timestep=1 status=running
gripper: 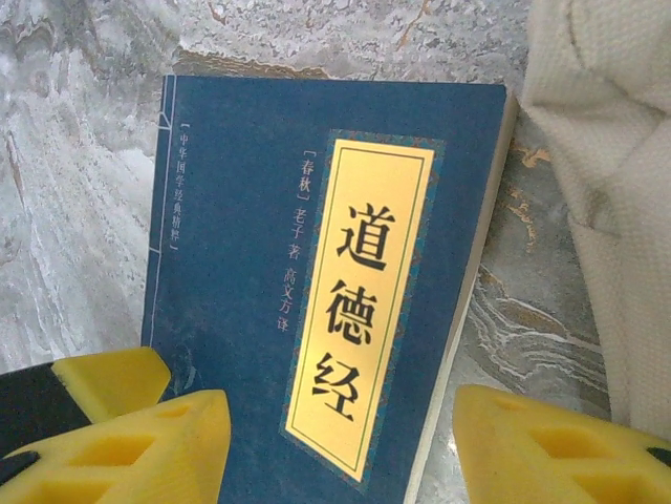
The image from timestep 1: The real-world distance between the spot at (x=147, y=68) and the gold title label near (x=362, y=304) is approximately 15.1 cm.
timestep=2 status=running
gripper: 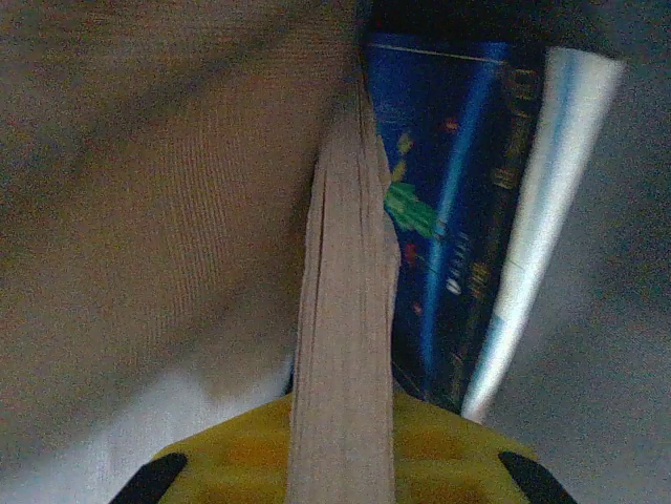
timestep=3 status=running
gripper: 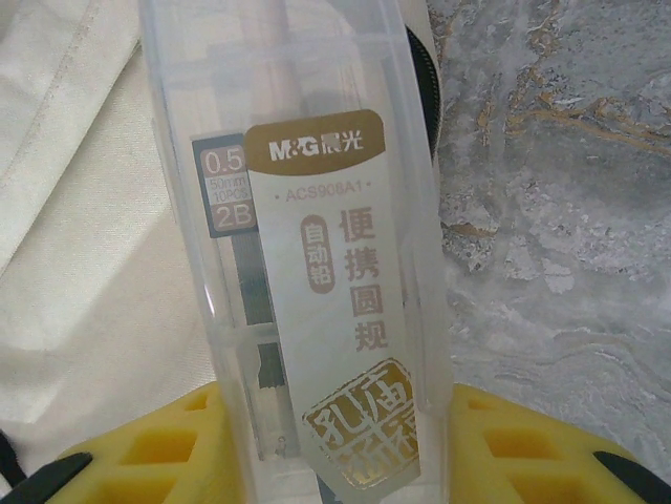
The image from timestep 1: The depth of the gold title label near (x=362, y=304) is 11.2 cm.
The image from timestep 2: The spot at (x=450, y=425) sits 7.1 cm from the camera.
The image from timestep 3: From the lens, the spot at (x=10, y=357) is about 22.8 cm away.
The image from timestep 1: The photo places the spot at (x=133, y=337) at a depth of 19.8 cm.
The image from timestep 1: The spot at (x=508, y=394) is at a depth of 8.4 cm.
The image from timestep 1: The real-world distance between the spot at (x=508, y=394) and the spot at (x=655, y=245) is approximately 4.0 cm.
